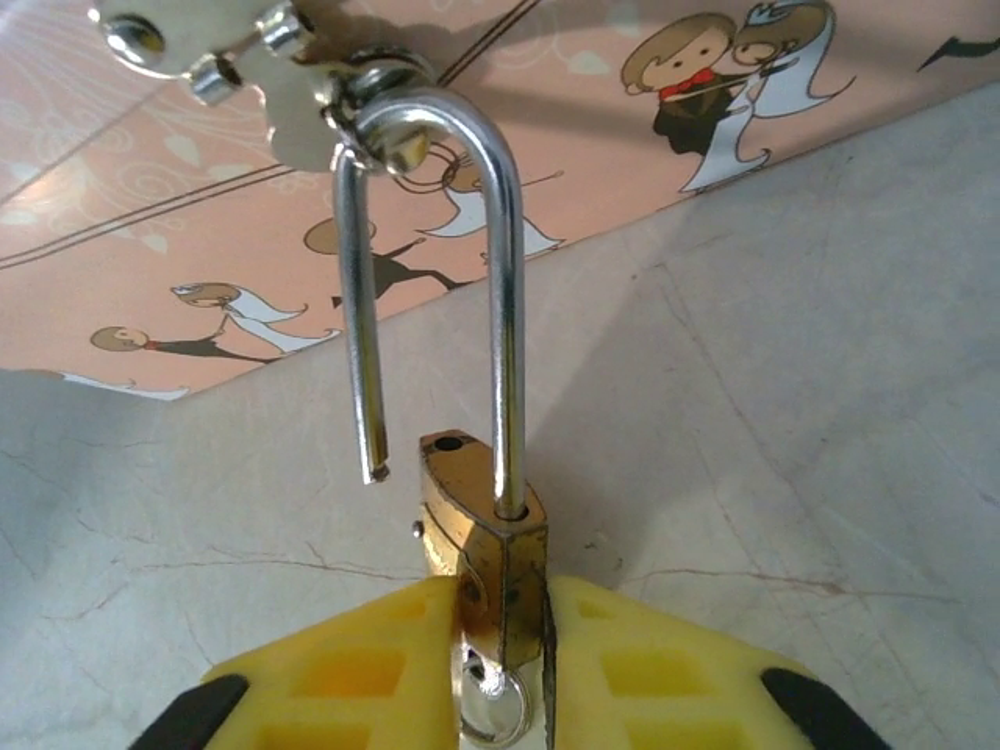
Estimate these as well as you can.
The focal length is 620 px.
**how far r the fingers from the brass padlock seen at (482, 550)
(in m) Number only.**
0.013

